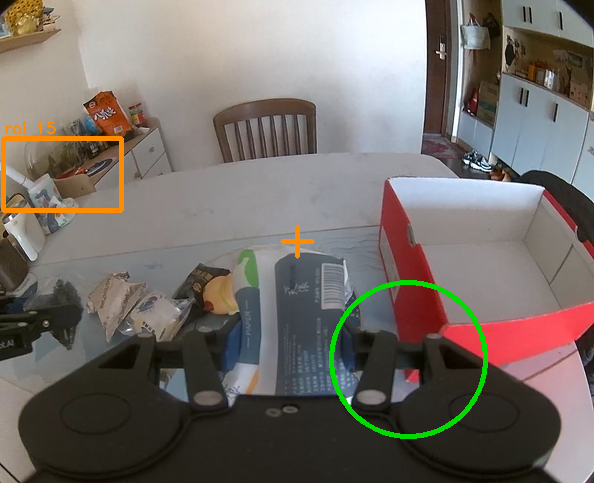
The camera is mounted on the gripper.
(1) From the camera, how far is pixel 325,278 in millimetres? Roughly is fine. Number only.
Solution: 143
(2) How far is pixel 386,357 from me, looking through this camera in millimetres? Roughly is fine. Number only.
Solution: 77
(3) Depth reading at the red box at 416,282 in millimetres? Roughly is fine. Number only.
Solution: 227
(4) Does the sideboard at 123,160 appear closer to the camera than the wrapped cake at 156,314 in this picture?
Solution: nope
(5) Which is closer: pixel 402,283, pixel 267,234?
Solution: pixel 402,283
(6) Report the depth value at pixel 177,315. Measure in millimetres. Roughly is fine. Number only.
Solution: 281
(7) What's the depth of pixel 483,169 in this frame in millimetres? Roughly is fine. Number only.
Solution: 2036
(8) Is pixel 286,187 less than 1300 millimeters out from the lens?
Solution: yep
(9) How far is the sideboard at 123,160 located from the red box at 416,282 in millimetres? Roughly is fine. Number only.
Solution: 1034
